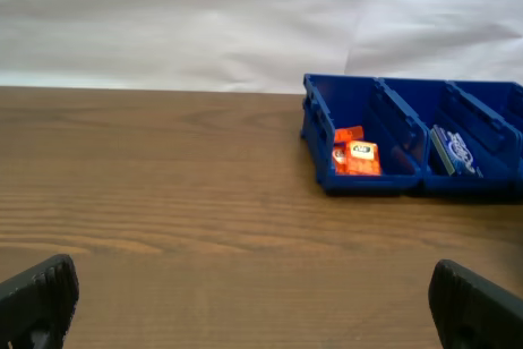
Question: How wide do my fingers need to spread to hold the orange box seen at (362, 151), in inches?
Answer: About 1.4in.

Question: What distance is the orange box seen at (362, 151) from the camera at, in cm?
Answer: About 41.4cm.

